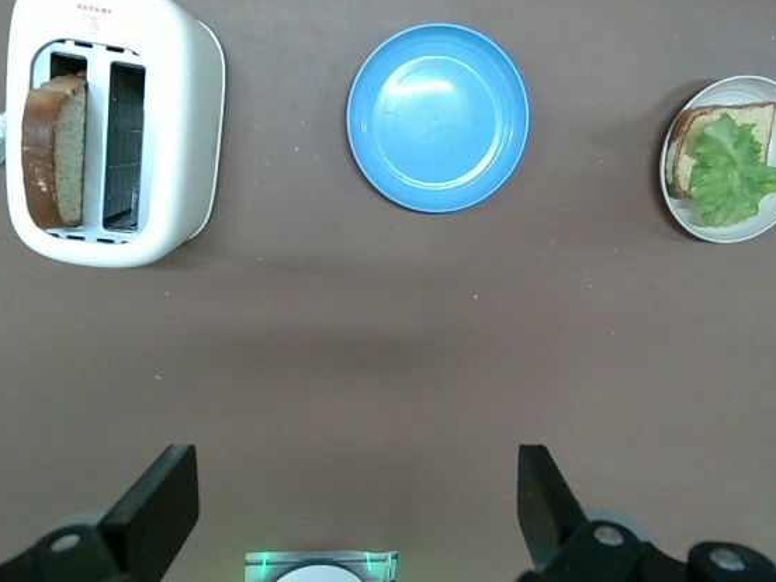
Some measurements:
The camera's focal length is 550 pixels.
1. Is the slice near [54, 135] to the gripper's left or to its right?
left
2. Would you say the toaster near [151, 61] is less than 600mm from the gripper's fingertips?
yep
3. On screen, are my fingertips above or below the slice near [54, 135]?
below
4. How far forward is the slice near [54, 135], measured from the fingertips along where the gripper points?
20.3cm
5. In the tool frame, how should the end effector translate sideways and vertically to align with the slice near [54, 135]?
left by 21.5cm; up by 12.1cm
